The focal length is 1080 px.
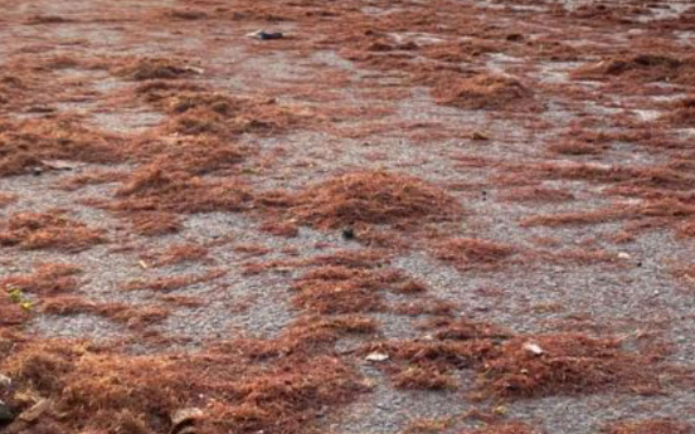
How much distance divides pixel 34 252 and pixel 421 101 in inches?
105

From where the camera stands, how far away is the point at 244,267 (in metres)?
3.16

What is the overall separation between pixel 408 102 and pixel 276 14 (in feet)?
13.5

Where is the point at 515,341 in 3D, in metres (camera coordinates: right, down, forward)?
(0.40, 0.30, 2.60)

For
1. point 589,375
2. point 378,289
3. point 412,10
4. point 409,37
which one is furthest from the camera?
point 412,10

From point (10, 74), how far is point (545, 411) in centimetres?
498

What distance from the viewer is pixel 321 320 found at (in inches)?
108

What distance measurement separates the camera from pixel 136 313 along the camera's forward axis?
283 cm

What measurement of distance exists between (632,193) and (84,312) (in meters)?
1.97

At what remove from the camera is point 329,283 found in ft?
9.78

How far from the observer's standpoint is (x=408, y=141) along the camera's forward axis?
15.2 ft

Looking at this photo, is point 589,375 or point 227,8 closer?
point 589,375

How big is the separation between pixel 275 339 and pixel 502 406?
0.62 m

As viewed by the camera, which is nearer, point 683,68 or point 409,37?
point 683,68

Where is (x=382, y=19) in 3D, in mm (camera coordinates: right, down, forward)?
(291, -1664, 8939)

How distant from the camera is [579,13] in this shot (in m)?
8.94

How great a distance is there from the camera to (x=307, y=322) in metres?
2.74

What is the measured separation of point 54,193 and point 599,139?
2258 mm

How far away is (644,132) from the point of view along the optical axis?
4697 mm

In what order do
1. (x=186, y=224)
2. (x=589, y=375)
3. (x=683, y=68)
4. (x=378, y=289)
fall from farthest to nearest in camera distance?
1. (x=683, y=68)
2. (x=186, y=224)
3. (x=378, y=289)
4. (x=589, y=375)

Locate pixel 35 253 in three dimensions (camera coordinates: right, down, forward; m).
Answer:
(-0.94, 0.11, 3.31)

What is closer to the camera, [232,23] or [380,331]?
[380,331]

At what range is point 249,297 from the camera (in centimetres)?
292
